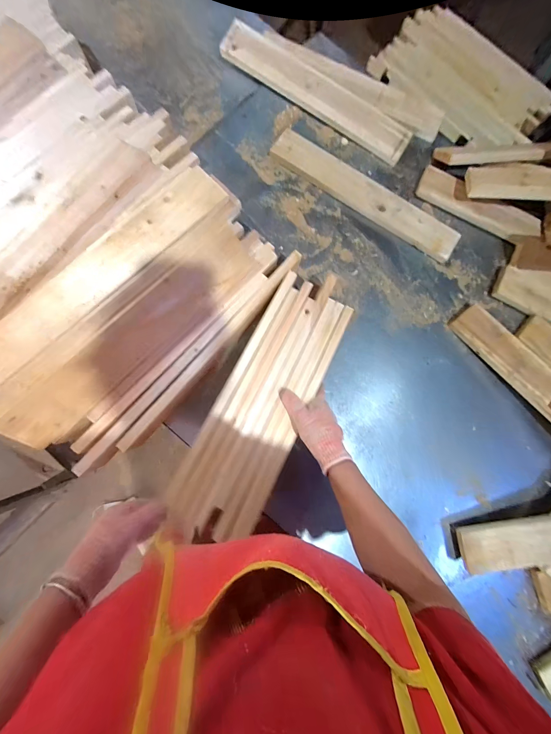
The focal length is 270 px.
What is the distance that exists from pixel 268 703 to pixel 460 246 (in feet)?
2.875

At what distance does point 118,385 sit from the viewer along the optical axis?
47.5 cm

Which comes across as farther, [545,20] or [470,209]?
[545,20]

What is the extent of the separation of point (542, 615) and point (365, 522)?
1.917 feet

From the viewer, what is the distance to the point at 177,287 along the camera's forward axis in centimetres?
46.7

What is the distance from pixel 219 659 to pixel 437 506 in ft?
1.914

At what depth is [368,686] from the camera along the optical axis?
16.8 centimetres

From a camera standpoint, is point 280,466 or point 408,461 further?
point 408,461

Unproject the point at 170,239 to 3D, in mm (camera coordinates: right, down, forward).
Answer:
(-184, -223, 468)

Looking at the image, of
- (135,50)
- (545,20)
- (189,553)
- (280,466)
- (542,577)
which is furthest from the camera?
(545,20)

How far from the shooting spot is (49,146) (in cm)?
53.2

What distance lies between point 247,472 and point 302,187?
67.1cm

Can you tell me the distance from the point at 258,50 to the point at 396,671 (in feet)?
3.623

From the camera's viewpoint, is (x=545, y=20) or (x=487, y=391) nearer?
(x=487, y=391)

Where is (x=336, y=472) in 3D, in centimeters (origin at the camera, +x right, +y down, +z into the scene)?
(9.8, 16.9, 42.7)

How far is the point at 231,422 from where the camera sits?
483 millimetres

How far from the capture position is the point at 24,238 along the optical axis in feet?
1.589

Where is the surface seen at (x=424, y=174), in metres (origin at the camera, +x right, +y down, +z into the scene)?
(0.389, -0.504, 0.698)

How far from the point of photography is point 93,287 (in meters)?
0.441

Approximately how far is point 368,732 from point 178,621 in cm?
12.9

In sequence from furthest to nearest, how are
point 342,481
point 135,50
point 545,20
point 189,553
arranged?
point 545,20 > point 135,50 > point 342,481 > point 189,553

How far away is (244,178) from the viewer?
0.642 meters

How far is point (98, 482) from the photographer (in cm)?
110.1
